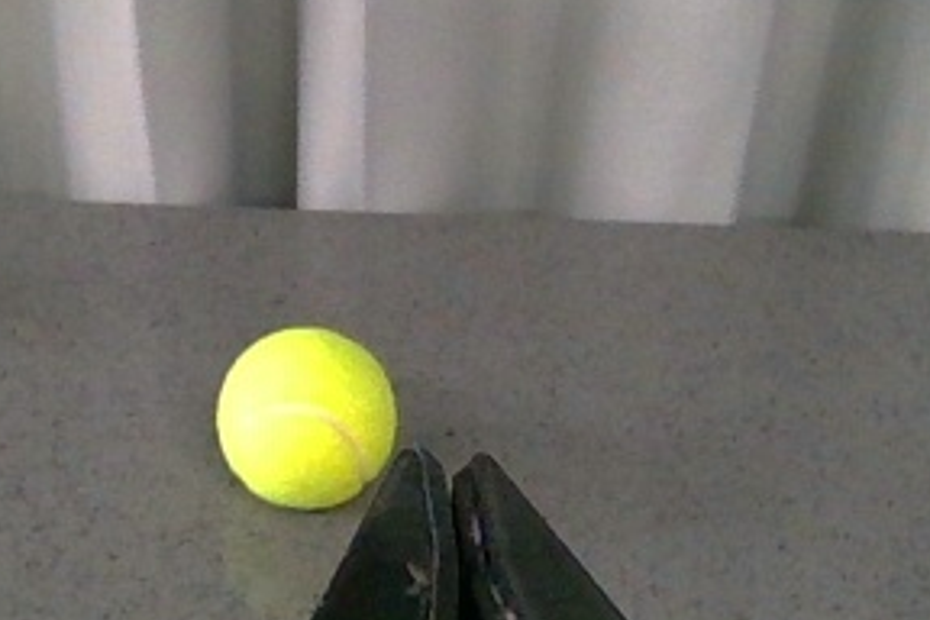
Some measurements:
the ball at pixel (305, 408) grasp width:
67 millimeters.
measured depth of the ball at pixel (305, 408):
468 millimeters.
